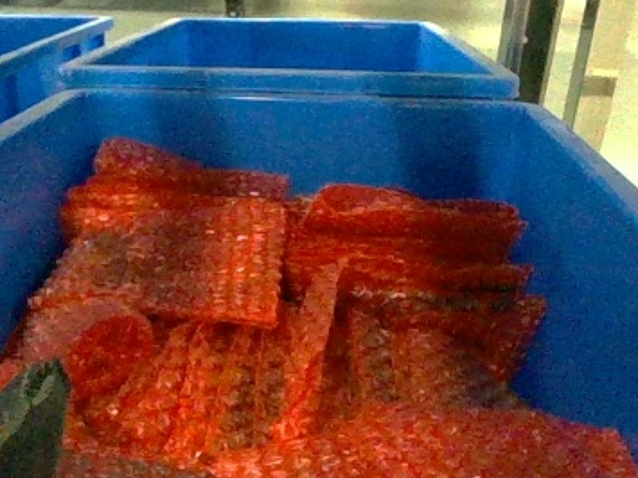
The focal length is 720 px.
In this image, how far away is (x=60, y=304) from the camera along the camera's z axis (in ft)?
1.274

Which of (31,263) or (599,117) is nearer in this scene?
(31,263)

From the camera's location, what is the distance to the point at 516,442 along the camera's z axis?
10.66 inches

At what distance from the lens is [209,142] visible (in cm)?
53.8

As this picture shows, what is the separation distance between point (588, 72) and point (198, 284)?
1.802ft

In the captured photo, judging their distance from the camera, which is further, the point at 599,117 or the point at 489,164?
the point at 599,117

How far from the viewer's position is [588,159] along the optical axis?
403mm

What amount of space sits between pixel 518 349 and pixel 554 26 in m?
0.466

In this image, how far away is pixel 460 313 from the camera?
0.427 metres

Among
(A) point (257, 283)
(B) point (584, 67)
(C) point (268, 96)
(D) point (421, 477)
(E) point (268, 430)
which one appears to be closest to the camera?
(D) point (421, 477)

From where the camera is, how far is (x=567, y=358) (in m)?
0.380

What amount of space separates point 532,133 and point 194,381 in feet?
0.938

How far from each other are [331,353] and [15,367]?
0.152 meters

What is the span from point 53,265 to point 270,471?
0.259 meters

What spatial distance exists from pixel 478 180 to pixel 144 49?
1.313 ft

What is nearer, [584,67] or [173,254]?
[173,254]

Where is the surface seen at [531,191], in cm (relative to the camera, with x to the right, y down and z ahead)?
(13.6, -3.1, 47.0)

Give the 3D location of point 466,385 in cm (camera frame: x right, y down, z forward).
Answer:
(7.9, 8.0, 39.7)

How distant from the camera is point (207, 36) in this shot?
0.950 m

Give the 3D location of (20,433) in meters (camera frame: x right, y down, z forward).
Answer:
(-0.035, 0.023, 0.084)

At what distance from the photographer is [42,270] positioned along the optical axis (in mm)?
447

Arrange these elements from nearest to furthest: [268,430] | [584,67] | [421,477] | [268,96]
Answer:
[421,477], [268,430], [268,96], [584,67]

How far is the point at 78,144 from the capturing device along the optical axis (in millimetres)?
506
